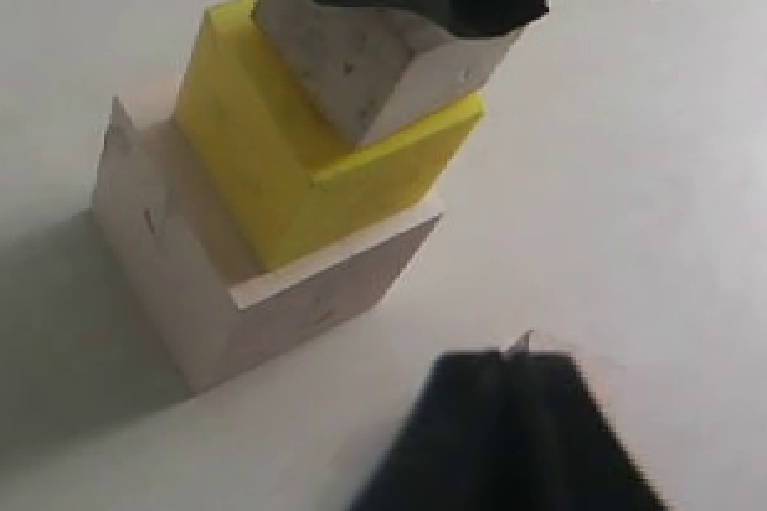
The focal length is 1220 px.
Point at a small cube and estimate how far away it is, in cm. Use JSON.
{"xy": [224, 316], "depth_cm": 37.4}
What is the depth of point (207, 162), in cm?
37.5
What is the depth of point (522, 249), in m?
0.50
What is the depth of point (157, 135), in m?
0.38
